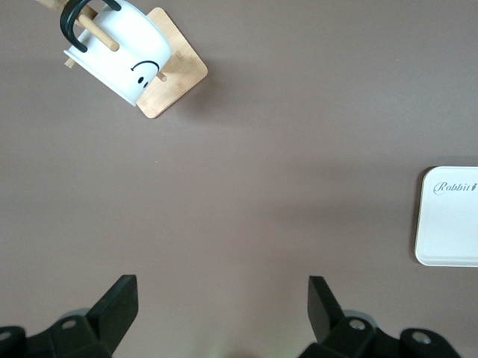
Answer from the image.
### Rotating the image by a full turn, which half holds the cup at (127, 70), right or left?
left

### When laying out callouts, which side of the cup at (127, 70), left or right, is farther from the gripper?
left

